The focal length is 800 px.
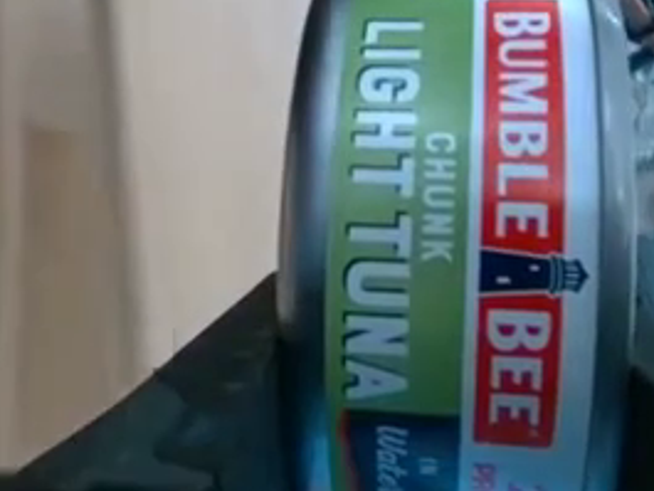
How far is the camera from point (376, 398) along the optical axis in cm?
8.2

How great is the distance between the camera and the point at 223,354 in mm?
80

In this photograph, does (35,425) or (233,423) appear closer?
(233,423)

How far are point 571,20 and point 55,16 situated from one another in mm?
412

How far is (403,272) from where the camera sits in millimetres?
79

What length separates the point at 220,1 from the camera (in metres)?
0.304

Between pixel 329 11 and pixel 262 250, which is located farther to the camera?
pixel 262 250

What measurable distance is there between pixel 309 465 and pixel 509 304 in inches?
1.11

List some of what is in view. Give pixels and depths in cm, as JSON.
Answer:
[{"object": "light tuna tin", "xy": [467, 240], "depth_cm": 7.8}]

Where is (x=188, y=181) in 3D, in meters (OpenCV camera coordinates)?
(-0.043, -0.020, 0.251)

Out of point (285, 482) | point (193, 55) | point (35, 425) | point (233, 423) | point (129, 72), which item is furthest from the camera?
point (35, 425)

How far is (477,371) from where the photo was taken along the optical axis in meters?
0.079

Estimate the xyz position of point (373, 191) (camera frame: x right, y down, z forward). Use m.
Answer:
(0.005, -0.005, 0.079)

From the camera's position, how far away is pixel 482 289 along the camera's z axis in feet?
0.254

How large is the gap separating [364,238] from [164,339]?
15.0cm

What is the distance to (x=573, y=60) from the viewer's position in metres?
0.080

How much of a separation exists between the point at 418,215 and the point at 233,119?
213 millimetres

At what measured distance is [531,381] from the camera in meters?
0.079
